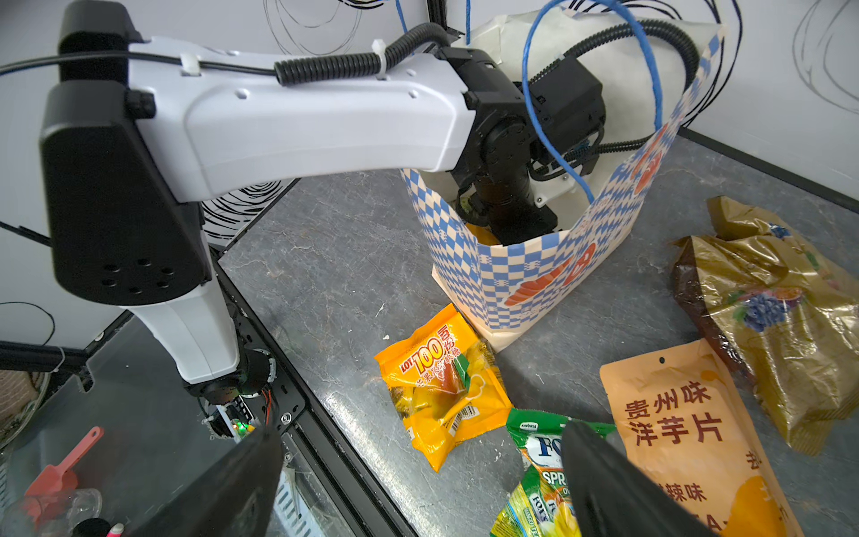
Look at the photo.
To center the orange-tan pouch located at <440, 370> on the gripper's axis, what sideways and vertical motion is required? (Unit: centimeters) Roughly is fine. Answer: Right 3 centimeters, down 20 centimeters
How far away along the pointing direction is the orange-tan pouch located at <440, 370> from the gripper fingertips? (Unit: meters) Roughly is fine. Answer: ~0.23 meters
